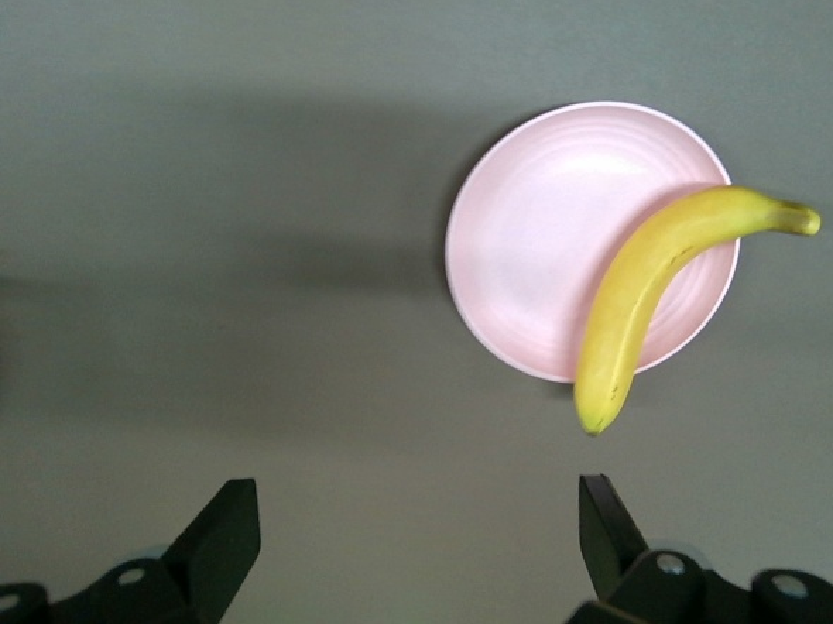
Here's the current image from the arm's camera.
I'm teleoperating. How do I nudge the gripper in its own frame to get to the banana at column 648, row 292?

right: 13.6cm; up: 3.5cm; forward: 18.8cm

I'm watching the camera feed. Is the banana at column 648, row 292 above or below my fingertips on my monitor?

above

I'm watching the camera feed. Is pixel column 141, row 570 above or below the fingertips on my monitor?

below

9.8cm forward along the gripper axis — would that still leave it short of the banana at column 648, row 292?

yes

